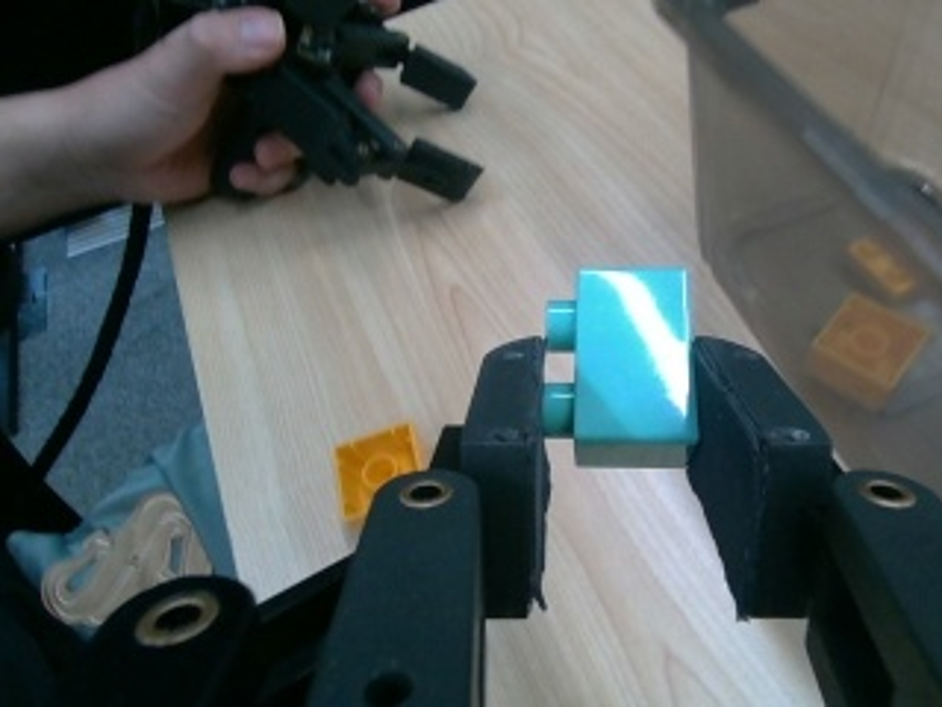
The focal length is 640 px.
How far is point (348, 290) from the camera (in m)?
0.32
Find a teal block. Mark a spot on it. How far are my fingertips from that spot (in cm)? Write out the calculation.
Where the fingertips would meet: at (616, 390), depth ≈ 11.2 cm
Teal block: at (625, 407), depth ≈ 9.3 cm
Forward = object depth - fingertip depth = 9.3 - 11.2 = -1.9 cm
Right of the fingertips ≈ 0.0 cm
Down from the fingertips ≈ 0.1 cm
Straight-line distance = √(forward² + right² + down²) = √((-1.9)² + 0.0² + 0.1²) = 1.9 cm
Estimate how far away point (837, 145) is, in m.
0.15
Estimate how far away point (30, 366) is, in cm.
117.6
